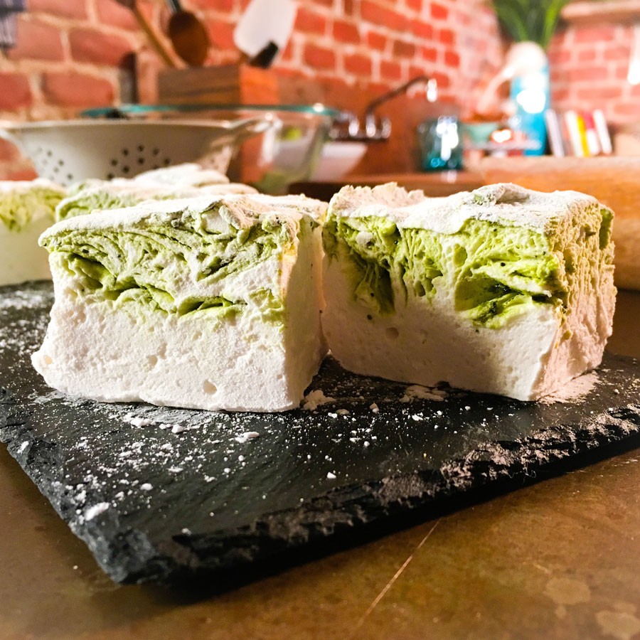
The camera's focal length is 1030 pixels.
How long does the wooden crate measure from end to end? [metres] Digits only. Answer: 0.20
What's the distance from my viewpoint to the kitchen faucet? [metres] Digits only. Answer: 2.36
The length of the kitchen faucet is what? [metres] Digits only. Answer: 0.26
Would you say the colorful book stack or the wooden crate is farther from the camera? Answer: colorful book stack
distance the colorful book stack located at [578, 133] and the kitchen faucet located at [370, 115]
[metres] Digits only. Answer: 0.77
